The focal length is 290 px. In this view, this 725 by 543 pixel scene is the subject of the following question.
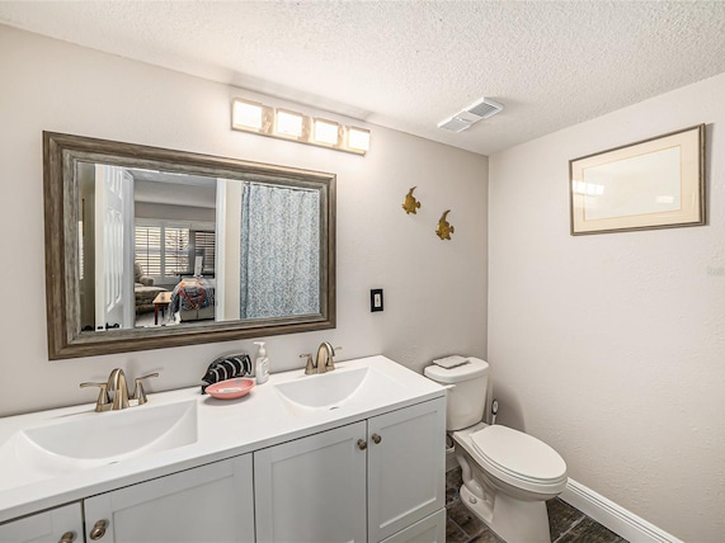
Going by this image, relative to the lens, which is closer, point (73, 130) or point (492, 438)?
point (73, 130)

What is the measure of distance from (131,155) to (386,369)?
59.2 inches

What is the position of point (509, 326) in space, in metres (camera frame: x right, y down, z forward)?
(1.04, 0.40, 2.17)

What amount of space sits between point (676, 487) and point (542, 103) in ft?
6.45

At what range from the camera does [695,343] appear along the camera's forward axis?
4.69 ft

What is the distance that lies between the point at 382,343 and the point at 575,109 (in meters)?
1.65

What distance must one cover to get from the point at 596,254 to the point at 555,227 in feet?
0.90

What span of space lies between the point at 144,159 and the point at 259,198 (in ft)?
1.58

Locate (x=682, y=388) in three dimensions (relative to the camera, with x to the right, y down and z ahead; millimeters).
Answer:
(1480, 549, 1464)

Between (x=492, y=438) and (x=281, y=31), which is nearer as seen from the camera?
(x=281, y=31)

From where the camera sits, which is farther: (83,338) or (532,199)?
(532,199)

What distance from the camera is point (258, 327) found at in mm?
1406

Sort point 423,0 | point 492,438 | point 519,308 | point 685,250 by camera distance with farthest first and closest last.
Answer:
point 519,308
point 492,438
point 685,250
point 423,0

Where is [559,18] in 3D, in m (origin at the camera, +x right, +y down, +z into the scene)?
(0.65, -0.85, 1.03)

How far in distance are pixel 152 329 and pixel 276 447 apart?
2.35ft

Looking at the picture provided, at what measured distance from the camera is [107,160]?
1.08 m

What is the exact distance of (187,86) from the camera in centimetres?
124

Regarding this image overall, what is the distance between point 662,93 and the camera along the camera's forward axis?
4.92ft

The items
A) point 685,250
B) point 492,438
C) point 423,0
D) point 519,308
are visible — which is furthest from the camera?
point 519,308

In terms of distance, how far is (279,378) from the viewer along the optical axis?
139 centimetres

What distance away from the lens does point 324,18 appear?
39.1 inches

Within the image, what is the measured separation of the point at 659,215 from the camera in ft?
4.94

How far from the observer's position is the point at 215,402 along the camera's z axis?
1.14 m
